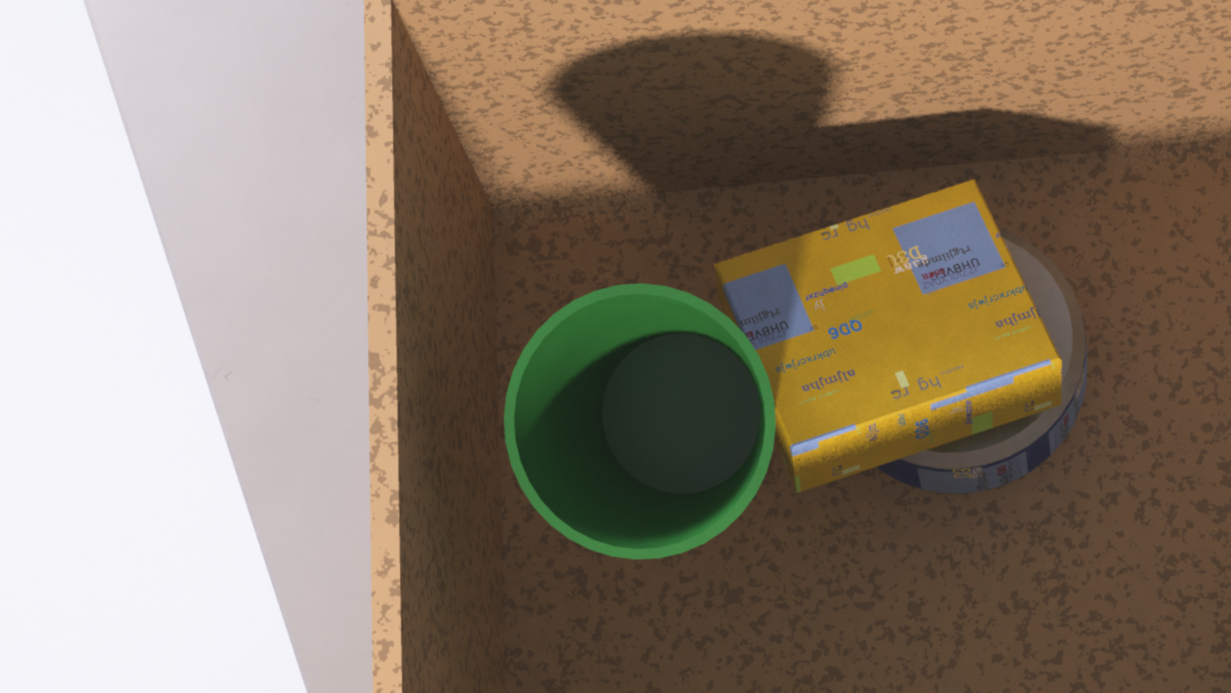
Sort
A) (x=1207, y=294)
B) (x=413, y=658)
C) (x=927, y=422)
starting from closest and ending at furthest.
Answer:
(x=413, y=658)
(x=927, y=422)
(x=1207, y=294)

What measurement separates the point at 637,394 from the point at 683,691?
112mm

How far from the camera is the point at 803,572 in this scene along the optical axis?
43.23 inches

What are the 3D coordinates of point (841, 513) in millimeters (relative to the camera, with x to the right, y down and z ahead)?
(74, 55, 1103)

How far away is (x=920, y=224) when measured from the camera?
106.3cm

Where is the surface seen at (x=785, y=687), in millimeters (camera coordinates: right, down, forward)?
(55, 110, 1086)

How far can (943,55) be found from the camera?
105.8 centimetres

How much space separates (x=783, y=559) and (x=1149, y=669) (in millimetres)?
124

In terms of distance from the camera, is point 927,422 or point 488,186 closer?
point 927,422

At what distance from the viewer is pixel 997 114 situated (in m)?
1.102

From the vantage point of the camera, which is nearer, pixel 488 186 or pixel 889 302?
pixel 889 302

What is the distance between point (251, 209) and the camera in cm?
117.7

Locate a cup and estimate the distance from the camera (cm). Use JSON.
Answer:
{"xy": [639, 421], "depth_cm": 103.8}

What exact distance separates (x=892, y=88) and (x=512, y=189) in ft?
0.471

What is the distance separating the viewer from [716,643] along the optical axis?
3.591 feet

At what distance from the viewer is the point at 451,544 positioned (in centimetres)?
102.5

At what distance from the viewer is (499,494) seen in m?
1.121

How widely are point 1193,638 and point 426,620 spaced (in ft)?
0.848
